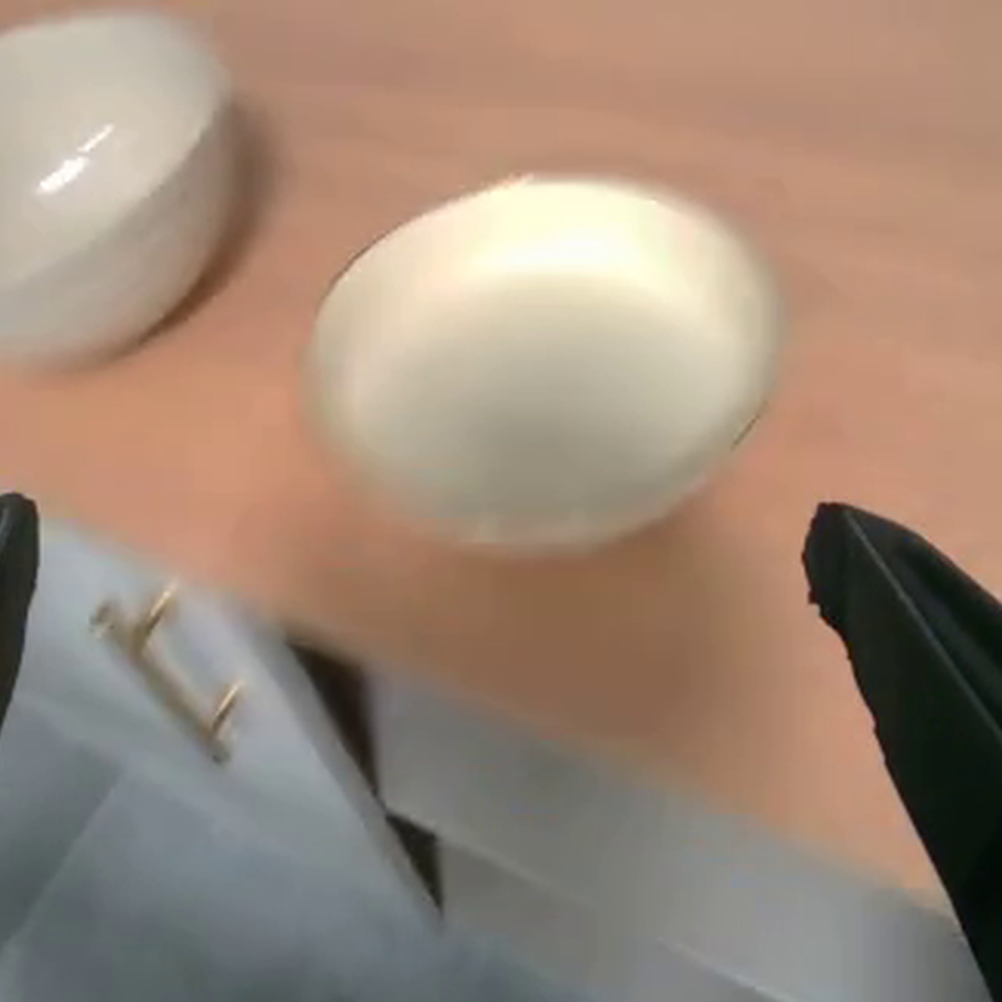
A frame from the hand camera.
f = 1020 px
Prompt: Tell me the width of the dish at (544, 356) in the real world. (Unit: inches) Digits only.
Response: 5.5

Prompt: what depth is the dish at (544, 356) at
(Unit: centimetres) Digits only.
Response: 32.5

